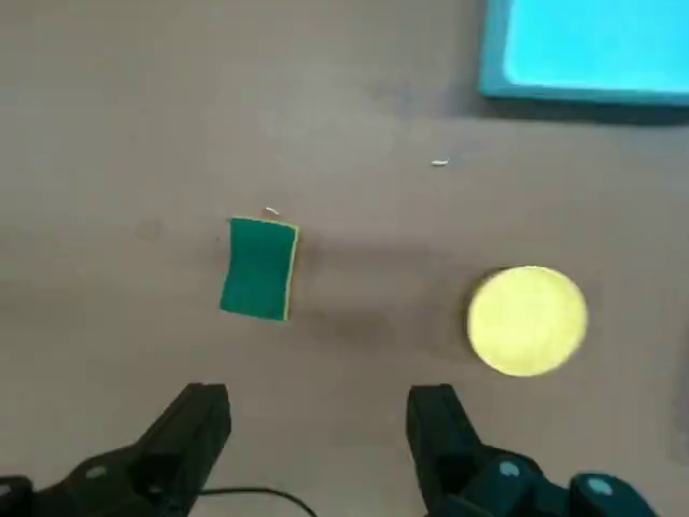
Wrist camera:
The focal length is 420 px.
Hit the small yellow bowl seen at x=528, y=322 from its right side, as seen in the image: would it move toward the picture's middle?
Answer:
Yes.
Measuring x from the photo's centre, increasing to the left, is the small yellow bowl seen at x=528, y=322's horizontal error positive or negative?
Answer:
Negative.
